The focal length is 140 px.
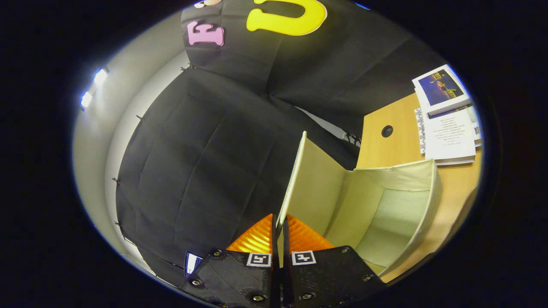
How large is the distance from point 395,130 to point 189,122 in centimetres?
114.0

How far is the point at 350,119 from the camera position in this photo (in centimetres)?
73.8

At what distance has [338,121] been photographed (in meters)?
0.825

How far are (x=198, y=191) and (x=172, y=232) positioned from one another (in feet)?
1.407

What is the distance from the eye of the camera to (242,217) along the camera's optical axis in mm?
752

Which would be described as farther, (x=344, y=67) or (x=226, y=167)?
(x=226, y=167)

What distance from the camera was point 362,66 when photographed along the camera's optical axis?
366mm

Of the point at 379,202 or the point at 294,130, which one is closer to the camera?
the point at 379,202

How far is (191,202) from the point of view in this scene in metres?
0.703

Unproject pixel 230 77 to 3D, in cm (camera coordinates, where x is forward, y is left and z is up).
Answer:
(84.2, 36.3, 70.7)

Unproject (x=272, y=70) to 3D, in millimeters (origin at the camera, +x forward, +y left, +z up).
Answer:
(639, 33, 574)

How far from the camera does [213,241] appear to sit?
68.2cm

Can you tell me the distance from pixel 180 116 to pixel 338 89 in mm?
1029

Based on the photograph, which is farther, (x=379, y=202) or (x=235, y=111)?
(x=235, y=111)

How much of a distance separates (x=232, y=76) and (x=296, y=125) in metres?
0.643

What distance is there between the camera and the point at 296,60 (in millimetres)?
506

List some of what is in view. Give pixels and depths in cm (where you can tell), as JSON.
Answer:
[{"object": "wooden table", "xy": [394, 149], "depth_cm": 36.2}, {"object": "open storage box", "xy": [402, 205]}]

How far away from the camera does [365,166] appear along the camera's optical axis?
48.5 cm
